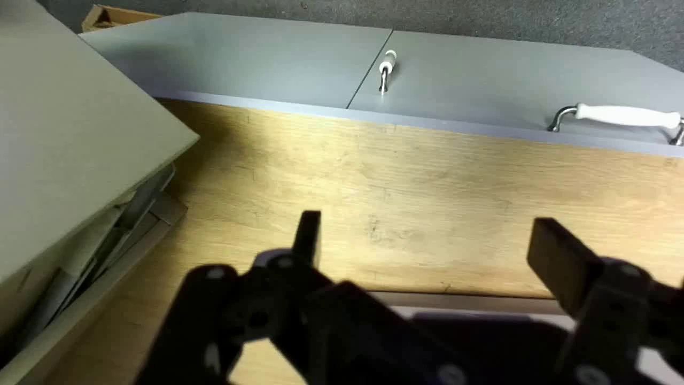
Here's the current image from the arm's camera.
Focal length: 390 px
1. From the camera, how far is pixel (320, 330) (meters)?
0.092 m
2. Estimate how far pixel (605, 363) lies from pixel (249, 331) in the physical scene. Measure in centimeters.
8.7 cm
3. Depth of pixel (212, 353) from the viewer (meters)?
0.082 m
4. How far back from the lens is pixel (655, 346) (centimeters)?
11.3 cm
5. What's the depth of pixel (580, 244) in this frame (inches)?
5.2 in
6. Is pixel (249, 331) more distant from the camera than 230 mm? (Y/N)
N
